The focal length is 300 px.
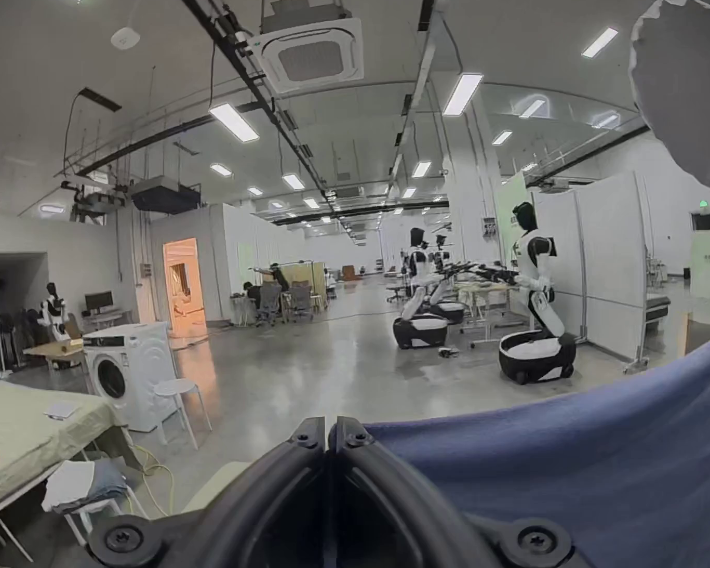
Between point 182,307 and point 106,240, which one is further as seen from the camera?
point 182,307

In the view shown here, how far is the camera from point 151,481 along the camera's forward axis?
48.53 inches

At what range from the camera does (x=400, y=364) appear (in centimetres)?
339.7

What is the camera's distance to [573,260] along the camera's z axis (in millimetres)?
3018

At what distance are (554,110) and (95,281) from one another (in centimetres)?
1273.7

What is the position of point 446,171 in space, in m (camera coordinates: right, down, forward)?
(2.054, -2.487, 6.095)

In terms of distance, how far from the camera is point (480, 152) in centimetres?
563.2

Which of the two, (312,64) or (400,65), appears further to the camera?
(400,65)

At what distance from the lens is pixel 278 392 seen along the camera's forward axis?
9.316 ft

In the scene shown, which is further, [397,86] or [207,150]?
[207,150]

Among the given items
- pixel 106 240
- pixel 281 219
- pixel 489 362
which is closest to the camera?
pixel 489 362

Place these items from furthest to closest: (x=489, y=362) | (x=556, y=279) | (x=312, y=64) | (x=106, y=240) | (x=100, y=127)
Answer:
(x=106, y=240), (x=100, y=127), (x=556, y=279), (x=489, y=362), (x=312, y=64)

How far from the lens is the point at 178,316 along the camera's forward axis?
7193 millimetres

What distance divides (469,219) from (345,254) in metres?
3.627

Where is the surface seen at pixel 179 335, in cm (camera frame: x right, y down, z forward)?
(-419.4, 122.7, 618.9)

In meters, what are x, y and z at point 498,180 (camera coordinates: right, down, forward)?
(3.080, -2.195, 5.602)

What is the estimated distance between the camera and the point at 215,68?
4.061 meters

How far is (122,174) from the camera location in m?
5.493

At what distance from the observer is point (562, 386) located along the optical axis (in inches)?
80.77

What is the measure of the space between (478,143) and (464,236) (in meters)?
2.098

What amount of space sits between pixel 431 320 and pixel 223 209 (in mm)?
5675

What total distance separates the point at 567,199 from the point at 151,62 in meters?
6.827

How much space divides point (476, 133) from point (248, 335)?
258.45 inches
